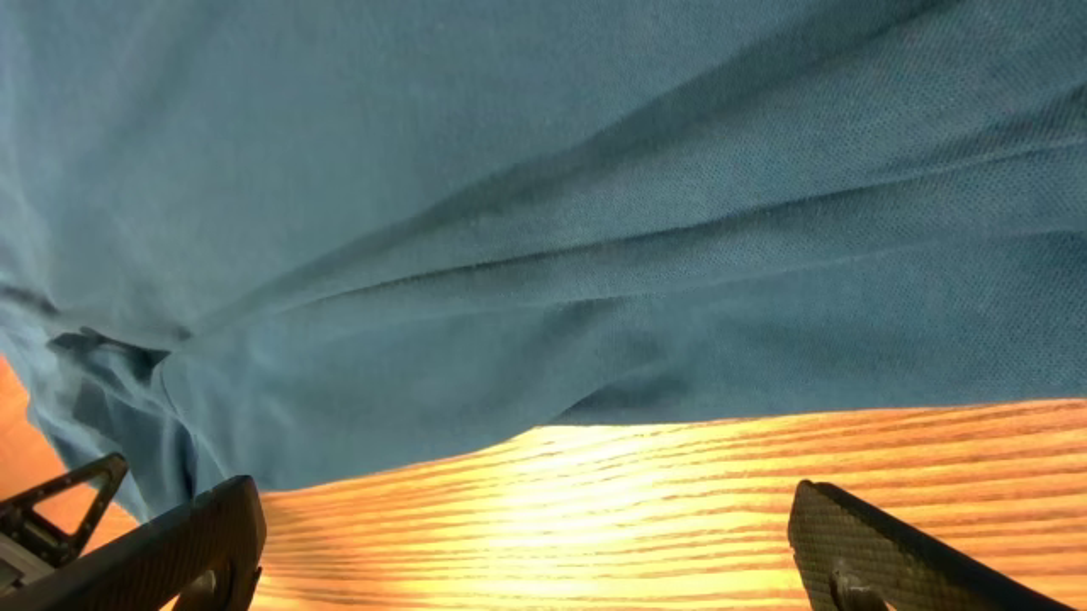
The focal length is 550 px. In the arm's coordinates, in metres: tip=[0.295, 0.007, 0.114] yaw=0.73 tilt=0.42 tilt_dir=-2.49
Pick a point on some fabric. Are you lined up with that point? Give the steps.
Fabric: pixel (405, 228)
Where the gripper would land: (679, 279)
Error right in the picture ~ -0.122 m
Error up in the picture ~ 0.005 m
Picture right, in the arm's axes = (cos(yaw), sin(yaw)) = (cos(0.73), sin(0.73)) = (0.745, 0.667)
Picture up, in the arm's axes = (-sin(yaw), cos(yaw)) = (-0.667, 0.745)
Move = error right * picture right + error up * picture up = -0.122 * (0.745, 0.667) + 0.005 * (-0.667, 0.745) = (-0.094, -0.078) m
Goal = tip + move = (0.295, 0.007) + (-0.094, -0.078) = (0.201, -0.071) m
Distance to move = sqrt((-0.094)**2 + (-0.078)**2) = 0.122 m
Lined up (within 0.02 m)? 0.122 >= 0.02, so no
